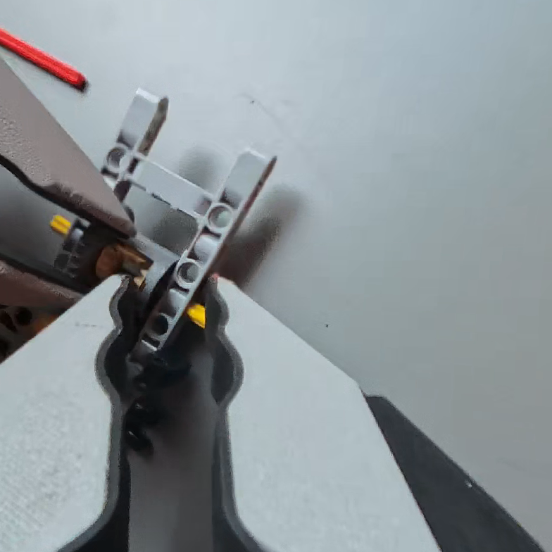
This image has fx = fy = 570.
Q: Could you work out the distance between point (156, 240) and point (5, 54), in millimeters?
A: That's roughly 94 mm.
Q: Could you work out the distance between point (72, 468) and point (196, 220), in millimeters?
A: That's roughly 83 mm.
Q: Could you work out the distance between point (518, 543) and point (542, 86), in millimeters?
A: That's roughly 108 mm.
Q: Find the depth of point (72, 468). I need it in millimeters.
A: Approximately 74 mm.
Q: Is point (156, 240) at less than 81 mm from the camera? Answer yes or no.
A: No.
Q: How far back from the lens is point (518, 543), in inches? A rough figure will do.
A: 3 in from the camera.
